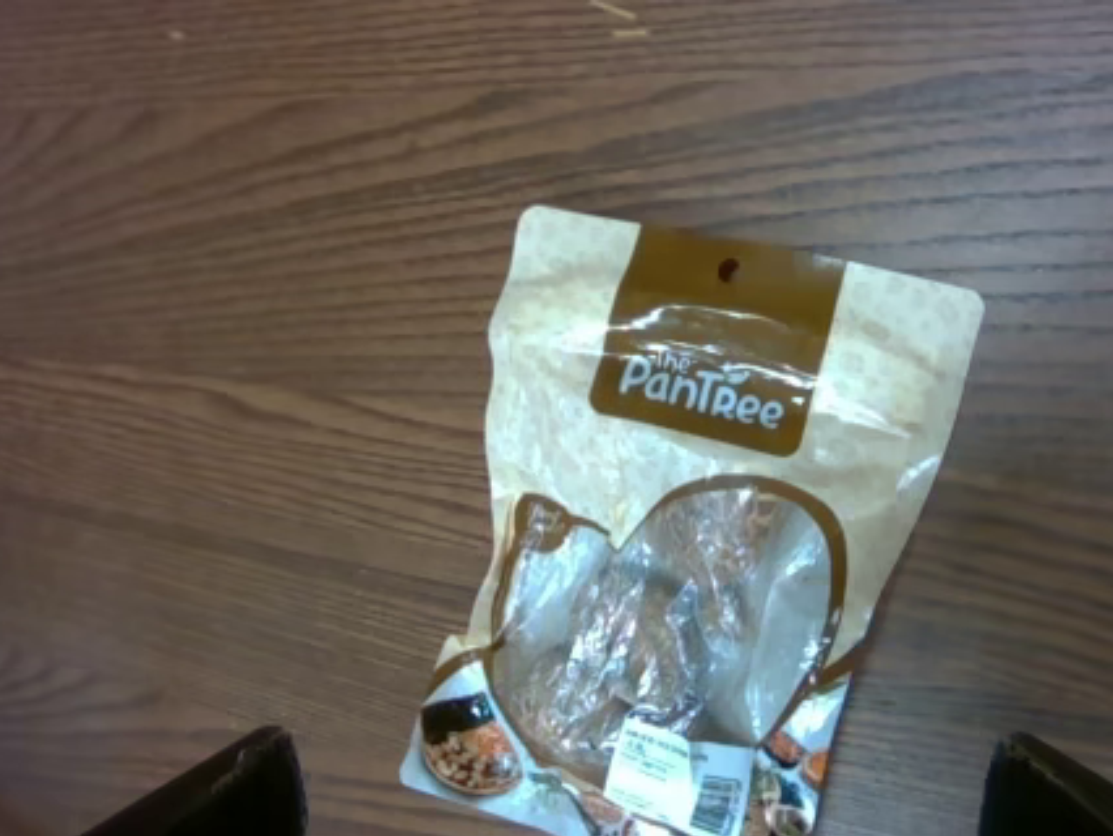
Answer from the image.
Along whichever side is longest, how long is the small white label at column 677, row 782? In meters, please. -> Approximately 0.047 m.
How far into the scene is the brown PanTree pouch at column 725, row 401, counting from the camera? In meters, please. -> Approximately 0.272 m.
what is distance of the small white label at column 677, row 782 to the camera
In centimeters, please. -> Approximately 29.3 cm.
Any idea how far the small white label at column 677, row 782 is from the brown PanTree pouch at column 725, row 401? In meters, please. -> Approximately 0.133 m.
